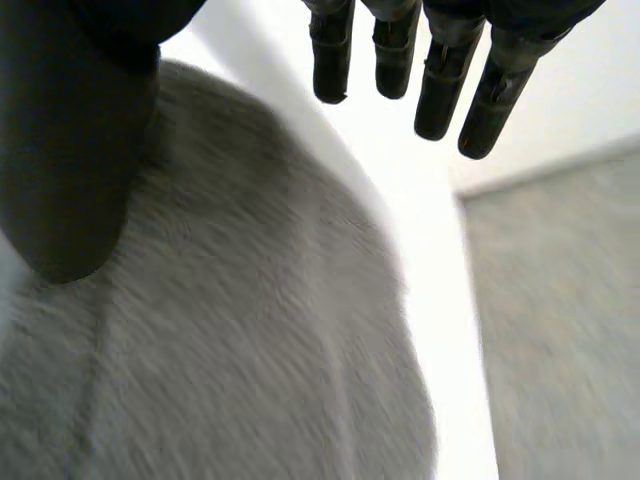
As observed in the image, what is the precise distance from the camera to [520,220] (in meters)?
0.777

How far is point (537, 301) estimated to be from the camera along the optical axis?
0.675 meters

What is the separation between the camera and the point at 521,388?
2.017 feet

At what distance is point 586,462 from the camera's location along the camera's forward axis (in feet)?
1.722

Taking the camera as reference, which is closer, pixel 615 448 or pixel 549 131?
pixel 615 448

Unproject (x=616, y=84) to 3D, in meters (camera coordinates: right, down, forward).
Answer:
(0.488, -0.248, 0.635)

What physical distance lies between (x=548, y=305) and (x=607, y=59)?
0.400 m

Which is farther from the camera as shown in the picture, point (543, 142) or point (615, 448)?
point (543, 142)

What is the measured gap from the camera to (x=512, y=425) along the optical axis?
59.5cm

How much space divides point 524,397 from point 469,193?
16.79 inches

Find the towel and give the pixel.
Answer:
[250, 349]

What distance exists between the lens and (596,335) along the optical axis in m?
0.598

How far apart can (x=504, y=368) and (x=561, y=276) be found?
0.189m

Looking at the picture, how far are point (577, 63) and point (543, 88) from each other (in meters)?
0.056

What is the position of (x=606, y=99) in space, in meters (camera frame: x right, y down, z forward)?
(0.486, -0.230, 0.654)

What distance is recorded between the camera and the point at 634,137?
0.706 meters

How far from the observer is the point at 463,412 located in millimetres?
501
